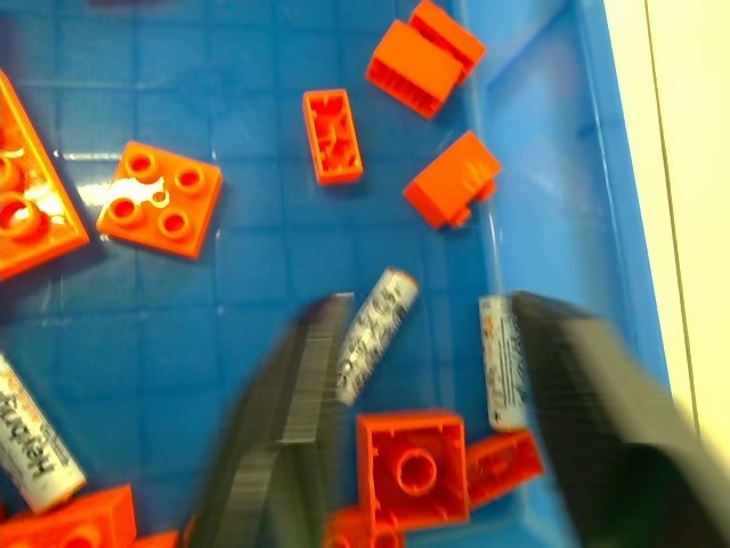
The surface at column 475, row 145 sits 176mm from the camera.
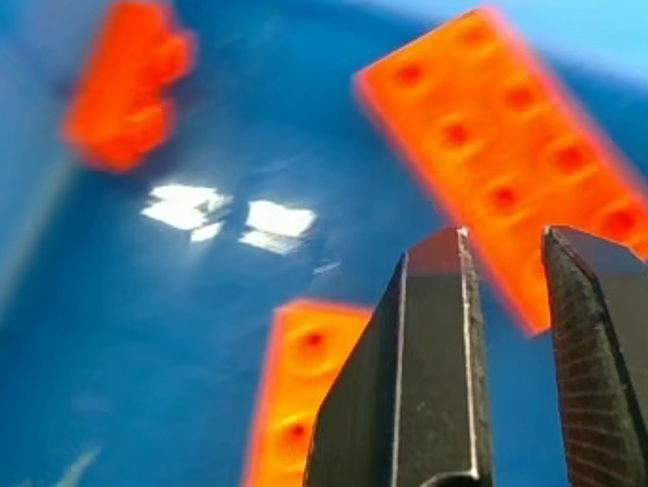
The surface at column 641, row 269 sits 75mm from the camera.
